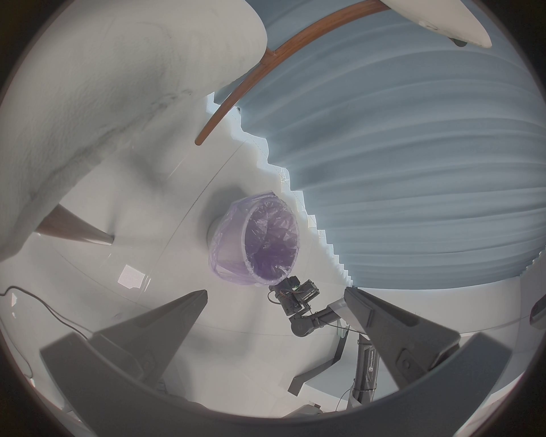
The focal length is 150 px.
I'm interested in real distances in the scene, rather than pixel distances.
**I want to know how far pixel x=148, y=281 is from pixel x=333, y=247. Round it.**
1.26m

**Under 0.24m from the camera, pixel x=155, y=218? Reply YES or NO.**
NO

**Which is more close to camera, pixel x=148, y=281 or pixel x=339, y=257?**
Pixel x=148, y=281

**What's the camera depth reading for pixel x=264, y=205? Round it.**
0.37m

